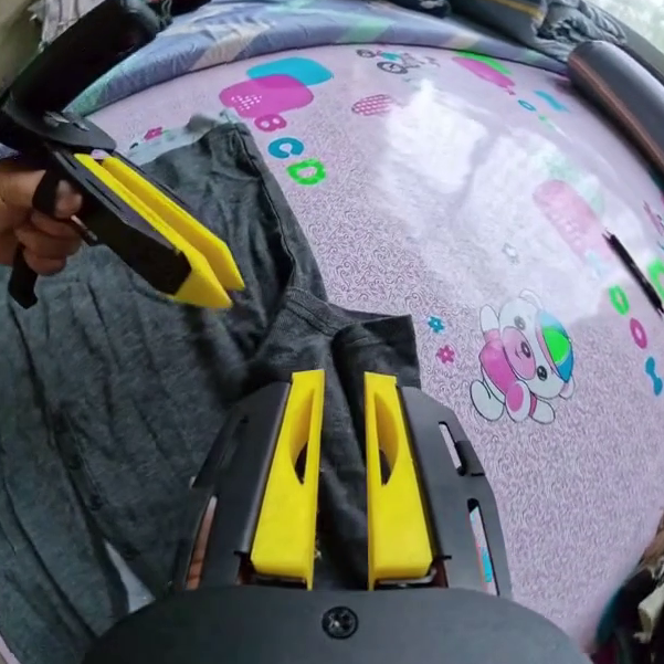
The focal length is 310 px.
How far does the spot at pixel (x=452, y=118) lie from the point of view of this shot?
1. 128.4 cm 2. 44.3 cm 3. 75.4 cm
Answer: 2
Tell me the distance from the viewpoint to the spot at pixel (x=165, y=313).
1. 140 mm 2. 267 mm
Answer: 2
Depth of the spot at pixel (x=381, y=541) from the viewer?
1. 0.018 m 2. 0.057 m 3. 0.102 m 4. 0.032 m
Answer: 2
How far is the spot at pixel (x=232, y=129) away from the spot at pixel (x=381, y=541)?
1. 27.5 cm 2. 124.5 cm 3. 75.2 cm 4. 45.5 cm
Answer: 4
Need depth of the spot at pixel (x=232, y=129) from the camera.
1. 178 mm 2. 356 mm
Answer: 2
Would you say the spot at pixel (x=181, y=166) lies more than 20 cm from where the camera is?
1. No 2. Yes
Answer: 2
